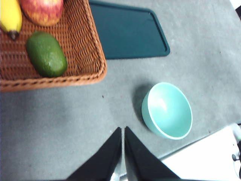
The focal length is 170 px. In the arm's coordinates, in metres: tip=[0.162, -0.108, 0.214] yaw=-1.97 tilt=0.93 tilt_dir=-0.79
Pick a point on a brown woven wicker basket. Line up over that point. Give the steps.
Brown woven wicker basket: pixel (91, 56)
Spot straight below the gripper: (69, 159)
Error right in the picture ≈ 0.005 m
Error up in the picture ≈ 0.174 m
Picture right, in the arm's axes = (cos(yaw), sin(yaw)) = (cos(-1.97), sin(-1.97)) = (-0.389, -0.921)
Picture up, in the arm's axes = (-sin(yaw), cos(yaw)) = (0.921, -0.389)
Move = error right · picture right + error up · picture up = 0.005 · (-0.389, -0.921) + 0.174 · (0.921, -0.389) = (0.158, -0.072) m
Goal = tip + move = (0.162, -0.108) + (0.158, -0.072) = (0.320, -0.180) m
Distance to move = √(0.158² + (-0.072)²) = 0.174 m
Lined up before moving (within 0.02 m)? 0.174 ≥ 0.02, so no
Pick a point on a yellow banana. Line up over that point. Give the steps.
Yellow banana: pixel (9, 17)
Spot straight below the gripper: (69, 159)
Error right in the picture ≈ -0.131 m
Error up in the picture ≈ 0.195 m
Picture right, in the arm's axes = (cos(yaw), sin(yaw)) = (cos(-1.97), sin(-1.97)) = (-0.389, -0.921)
Picture up, in the arm's axes = (-sin(yaw), cos(yaw)) = (0.921, -0.389)
Move = error right · picture right + error up · picture up = -0.131 · (-0.389, -0.921) + 0.195 · (0.921, -0.389) = (0.231, 0.045) m
Goal = tip + move = (0.162, -0.108) + (0.231, 0.045) = (0.393, -0.063) m
Distance to move = √(0.231² + 0.045²) = 0.235 m
Lined up before moving (within 0.02 m)? 0.235 ≥ 0.02, so no
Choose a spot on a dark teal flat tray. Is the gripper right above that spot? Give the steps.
Dark teal flat tray: pixel (128, 31)
Spot straight below the gripper: (69, 159)
Error right in the picture ≈ 0.106 m
Error up in the picture ≈ 0.319 m
Picture right, in the arm's axes = (cos(yaw), sin(yaw)) = (cos(-1.97), sin(-1.97)) = (-0.389, -0.921)
Picture up, in the arm's axes = (-sin(yaw), cos(yaw)) = (0.921, -0.389)
Move = error right · picture right + error up · picture up = 0.106 · (-0.389, -0.921) + 0.319 · (0.921, -0.389) = (0.253, -0.222) m
Goal = tip + move = (0.162, -0.108) + (0.253, -0.222) = (0.415, -0.330) m
Distance to move = √(0.253² + (-0.222)²) = 0.337 m
Lined up (within 0.02 m)? 0.337 ≥ 0.02, so no
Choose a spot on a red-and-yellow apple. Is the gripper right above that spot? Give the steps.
Red-and-yellow apple: pixel (42, 10)
Spot straight below the gripper: (69, 159)
Error right in the picture ≈ -0.089 m
Error up in the picture ≈ 0.221 m
Picture right, in the arm's axes = (cos(yaw), sin(yaw)) = (cos(-1.97), sin(-1.97)) = (-0.389, -0.921)
Picture up, in the arm's axes = (-sin(yaw), cos(yaw)) = (0.921, -0.389)
Move = error right · picture right + error up · picture up = -0.089 · (-0.389, -0.921) + 0.221 · (0.921, -0.389) = (0.238, -0.004) m
Goal = tip + move = (0.162, -0.108) + (0.238, -0.004) = (0.400, -0.112) m
Distance to move = √(0.238² + (-0.004)²) = 0.238 m
Lined up (within 0.02 m)? 0.238 ≥ 0.02, so no
